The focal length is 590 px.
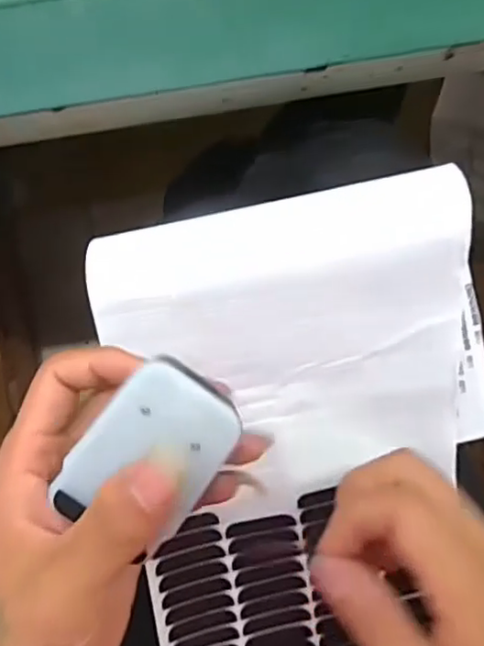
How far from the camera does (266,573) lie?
0.339 m

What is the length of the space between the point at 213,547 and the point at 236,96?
0.768 feet

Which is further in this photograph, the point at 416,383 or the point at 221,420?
the point at 416,383

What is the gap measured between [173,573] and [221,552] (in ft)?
0.087

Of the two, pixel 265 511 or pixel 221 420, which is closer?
pixel 221 420

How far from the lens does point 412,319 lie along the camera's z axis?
0.290m

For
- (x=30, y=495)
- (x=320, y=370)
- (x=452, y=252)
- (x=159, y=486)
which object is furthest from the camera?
(x=320, y=370)

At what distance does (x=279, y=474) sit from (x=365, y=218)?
5.48 inches

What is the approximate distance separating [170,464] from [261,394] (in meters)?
0.109

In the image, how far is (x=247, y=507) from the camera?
0.331 metres

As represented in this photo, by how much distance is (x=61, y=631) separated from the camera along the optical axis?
0.202 m

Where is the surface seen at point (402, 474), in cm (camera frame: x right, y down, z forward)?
(6.3, 5.9, 26.8)

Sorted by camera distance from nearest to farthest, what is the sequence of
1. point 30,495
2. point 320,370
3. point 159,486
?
point 159,486 → point 30,495 → point 320,370

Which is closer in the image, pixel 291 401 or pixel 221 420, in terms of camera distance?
pixel 221 420

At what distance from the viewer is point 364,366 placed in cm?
30.4

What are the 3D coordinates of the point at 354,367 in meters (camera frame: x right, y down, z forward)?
(0.052, 0.019, 0.304)

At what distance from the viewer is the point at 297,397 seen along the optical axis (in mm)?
309

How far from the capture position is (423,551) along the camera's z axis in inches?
9.70

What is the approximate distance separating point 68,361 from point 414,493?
0.147 metres

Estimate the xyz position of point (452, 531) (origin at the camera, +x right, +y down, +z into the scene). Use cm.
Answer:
(7.5, 7.4, 25.0)

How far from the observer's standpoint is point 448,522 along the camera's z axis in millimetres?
252

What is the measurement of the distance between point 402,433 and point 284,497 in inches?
2.70

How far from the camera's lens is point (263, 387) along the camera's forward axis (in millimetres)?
302
